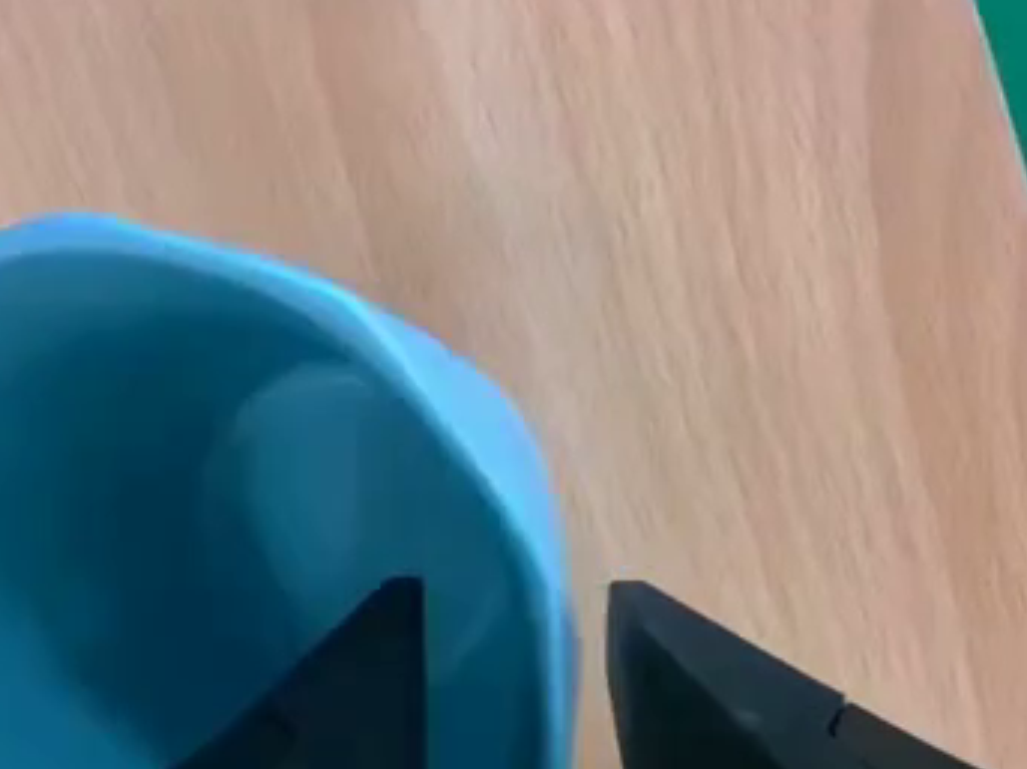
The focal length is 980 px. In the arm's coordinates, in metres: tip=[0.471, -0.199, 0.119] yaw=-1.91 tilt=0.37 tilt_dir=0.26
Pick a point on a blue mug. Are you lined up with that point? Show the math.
Blue mug: pixel (109, 447)
Where the gripper would land: (592, 543)
Error right in the picture ≈ -0.066 m
Error up in the picture ≈ 0.019 m
Picture right, in the arm's axes = (cos(yaw), sin(yaw)) = (cos(-1.91), sin(-1.91)) = (-0.333, -0.943)
Picture up, in the arm's axes = (-sin(yaw), cos(yaw)) = (0.943, -0.333)
Move = error right × picture right + error up × picture up = -0.066 × (-0.333, -0.943) + 0.019 × (0.943, -0.333) = (0.040, 0.056) m
New position = tip + move = (0.471, -0.199) + (0.040, 0.056) = (0.511, -0.143) m
Distance to move = √(0.040² + 0.056²) = 0.069 m
Lined up (within 0.02 m)? 0.069 ≥ 0.02, so no
